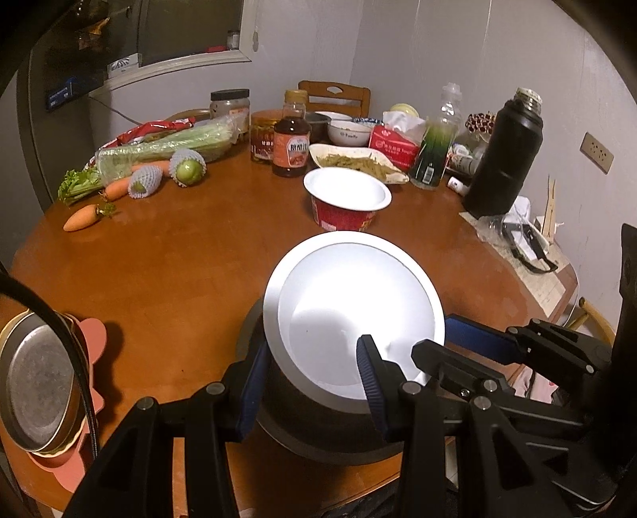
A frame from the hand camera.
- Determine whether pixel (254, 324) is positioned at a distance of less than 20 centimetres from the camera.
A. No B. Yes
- B. Yes
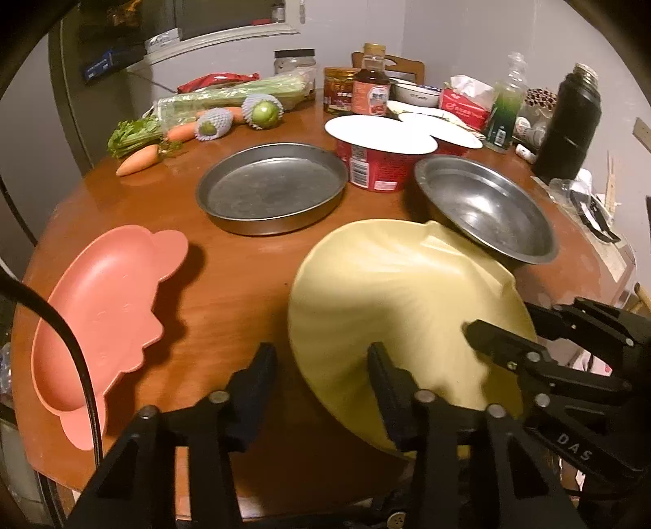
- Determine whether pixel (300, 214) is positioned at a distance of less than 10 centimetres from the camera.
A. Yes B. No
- B. No
